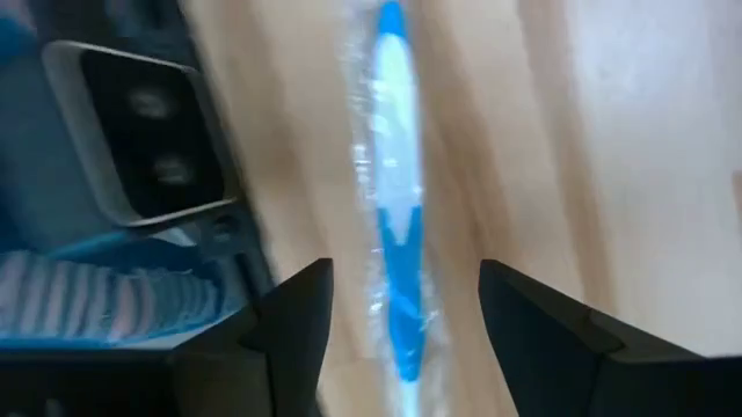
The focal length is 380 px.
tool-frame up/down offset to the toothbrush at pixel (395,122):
up 42 mm
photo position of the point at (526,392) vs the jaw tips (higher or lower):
lower
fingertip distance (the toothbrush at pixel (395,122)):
44 mm
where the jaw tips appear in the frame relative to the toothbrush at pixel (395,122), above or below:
below
